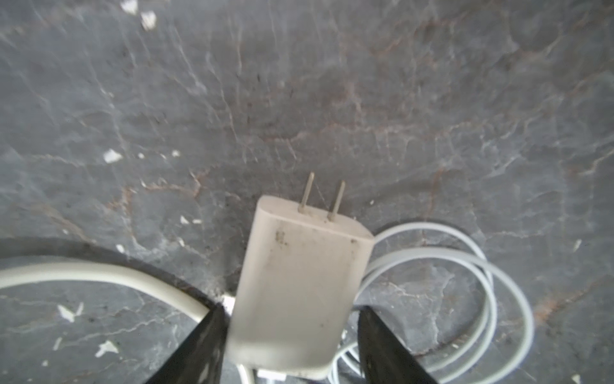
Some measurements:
Question: how far left or right do the fingers have to go to be in line with the white adapter located at x=310, y=248
(in m)
Answer: 0.007 metres right.

Question: Vertical offset of the white adapter located at x=310, y=248 w.r.t. gripper axis, end-effector frame.
a: 0.036 metres down b: 0.036 metres up
Answer: b: 0.036 metres up

